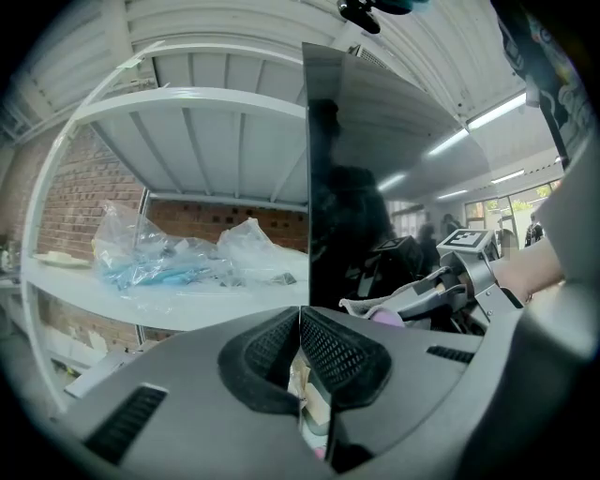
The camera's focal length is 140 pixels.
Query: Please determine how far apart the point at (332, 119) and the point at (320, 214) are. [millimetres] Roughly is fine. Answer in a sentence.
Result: The direct distance between the point at (332, 119) and the point at (320, 214) works out to 155 millimeters.
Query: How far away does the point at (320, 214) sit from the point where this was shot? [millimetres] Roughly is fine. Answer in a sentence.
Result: From the lens, the point at (320, 214) is about 178 millimeters away.
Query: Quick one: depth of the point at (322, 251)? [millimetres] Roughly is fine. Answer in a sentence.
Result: The distance from the camera to the point at (322, 251) is 176 millimeters.
